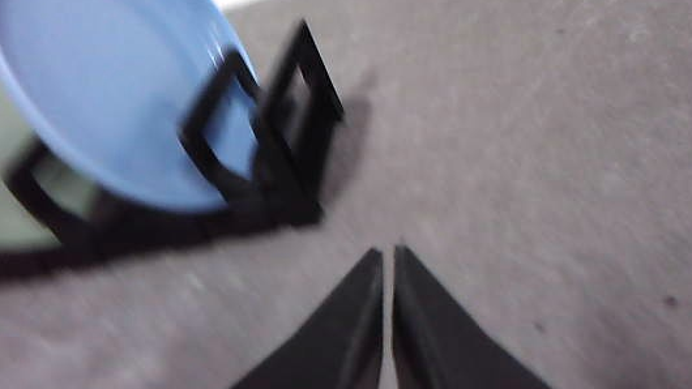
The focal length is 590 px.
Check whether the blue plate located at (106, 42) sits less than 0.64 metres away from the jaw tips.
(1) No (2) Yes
(2) Yes

